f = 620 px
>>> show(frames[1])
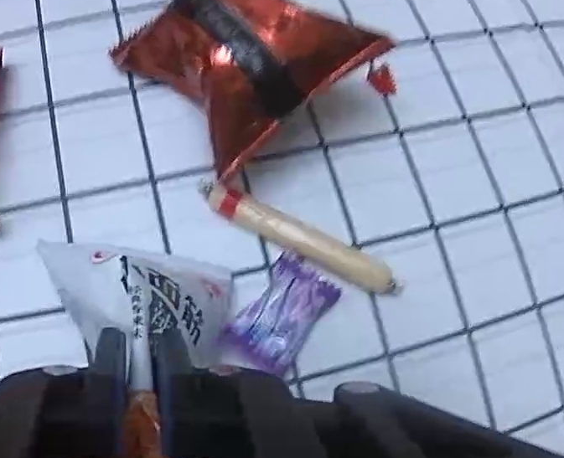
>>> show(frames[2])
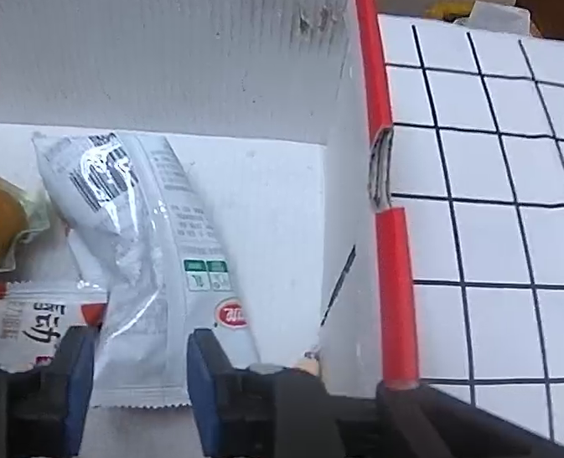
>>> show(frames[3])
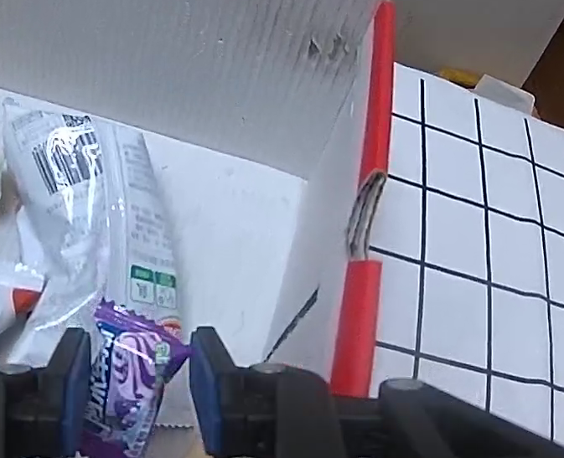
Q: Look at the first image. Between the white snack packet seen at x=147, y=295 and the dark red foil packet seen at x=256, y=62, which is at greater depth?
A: The dark red foil packet
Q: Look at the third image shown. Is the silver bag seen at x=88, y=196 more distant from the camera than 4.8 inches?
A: Yes
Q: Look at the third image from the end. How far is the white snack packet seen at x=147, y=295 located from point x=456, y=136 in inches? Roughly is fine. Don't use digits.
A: Eight inches
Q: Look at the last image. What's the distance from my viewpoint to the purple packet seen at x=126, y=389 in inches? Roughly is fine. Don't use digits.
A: Five inches
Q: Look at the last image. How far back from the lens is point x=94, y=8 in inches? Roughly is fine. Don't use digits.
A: Nine inches
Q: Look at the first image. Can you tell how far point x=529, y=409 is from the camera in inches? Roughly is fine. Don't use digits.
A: Ten inches
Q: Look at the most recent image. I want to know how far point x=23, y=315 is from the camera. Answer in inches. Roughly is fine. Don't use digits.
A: Eight inches
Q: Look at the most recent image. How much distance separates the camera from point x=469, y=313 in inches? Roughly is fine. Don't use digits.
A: Eleven inches
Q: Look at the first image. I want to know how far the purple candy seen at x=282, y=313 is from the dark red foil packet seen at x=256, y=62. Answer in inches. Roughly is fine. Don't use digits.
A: Four inches
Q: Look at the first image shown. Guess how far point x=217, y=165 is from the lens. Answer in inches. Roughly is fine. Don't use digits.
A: Nine inches
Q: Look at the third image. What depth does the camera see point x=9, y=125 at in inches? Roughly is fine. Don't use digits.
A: Nine inches
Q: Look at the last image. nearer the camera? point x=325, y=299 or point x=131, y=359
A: Point x=131, y=359
